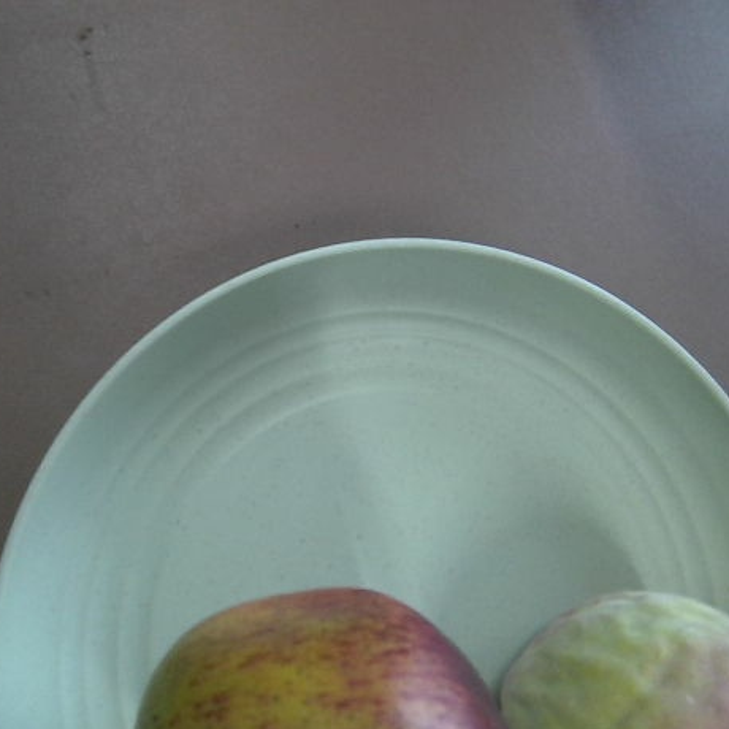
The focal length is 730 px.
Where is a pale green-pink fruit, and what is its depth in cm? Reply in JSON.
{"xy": [636, 683], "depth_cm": 16.6}
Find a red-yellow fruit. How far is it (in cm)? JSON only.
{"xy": [319, 683], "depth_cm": 13.5}
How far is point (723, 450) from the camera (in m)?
0.213
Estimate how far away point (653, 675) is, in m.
0.166
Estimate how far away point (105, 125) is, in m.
0.233
